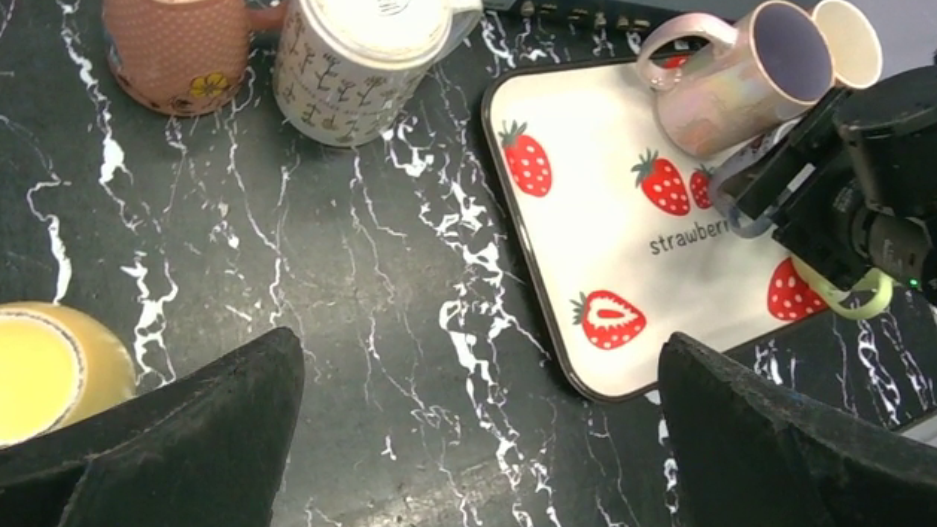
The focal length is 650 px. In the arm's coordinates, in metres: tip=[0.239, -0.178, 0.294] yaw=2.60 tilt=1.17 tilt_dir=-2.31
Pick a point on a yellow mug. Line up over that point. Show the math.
Yellow mug: at (29, 368)
Spot straight below the gripper: (291, 398)
Error right in the picture ≈ -0.119 m
Error up in the picture ≈ 0.004 m
Picture right, in the arm's axes = (cos(yaw), sin(yaw)) = (cos(2.60), sin(2.60)) = (-0.857, 0.516)
Picture up, in the arm's axes = (-sin(yaw), cos(yaw)) = (-0.516, -0.857)
Move = error right × picture right + error up × picture up = -0.119 × (-0.857, 0.516) + 0.004 × (-0.516, -0.857) = (0.100, -0.065) m
Goal = tip + move = (0.239, -0.178) + (0.100, -0.065) = (0.339, -0.243) m
Distance to move = √(0.100² + (-0.065)²) = 0.119 m
Lined up before moving (within 0.02 m)? 0.119 ≥ 0.02, so no
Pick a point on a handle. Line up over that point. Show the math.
Handle: at (703, 26)
Spot straight below the gripper: (291, 398)
Error right in the picture ≈ 0.257 m
Error up in the picture ≈ 0.268 m
Picture right, in the arm's axes = (cos(yaw), sin(yaw)) = (cos(2.60), sin(2.60)) = (-0.857, 0.516)
Picture up, in the arm's axes = (-sin(yaw), cos(yaw)) = (-0.516, -0.857)
Move = error right × picture right + error up × picture up = 0.257 × (-0.857, 0.516) + 0.268 × (-0.516, -0.857) = (-0.359, -0.097) m
Goal = tip + move = (0.239, -0.178) + (-0.359, -0.097) = (-0.120, -0.275) m
Distance to move = √((-0.359)² + (-0.097)²) = 0.372 m
Lined up before moving (within 0.02 m)? 0.372 ≥ 0.02, so no
